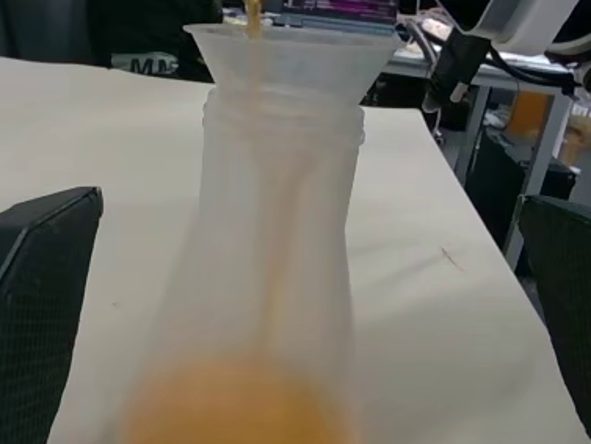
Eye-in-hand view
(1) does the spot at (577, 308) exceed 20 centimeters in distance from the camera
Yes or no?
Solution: No.
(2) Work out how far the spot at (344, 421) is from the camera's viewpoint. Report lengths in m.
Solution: It's 0.234 meters away.
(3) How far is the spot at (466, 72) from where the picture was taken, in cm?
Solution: Roughly 21.3 centimeters.
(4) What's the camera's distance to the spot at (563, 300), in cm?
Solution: Estimated at 8.9 centimeters.
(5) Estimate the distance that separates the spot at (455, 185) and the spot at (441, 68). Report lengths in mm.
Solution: Roughly 301 millimeters in a straight line.
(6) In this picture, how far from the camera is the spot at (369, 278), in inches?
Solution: The camera is 13.7 inches from the spot at (369, 278).
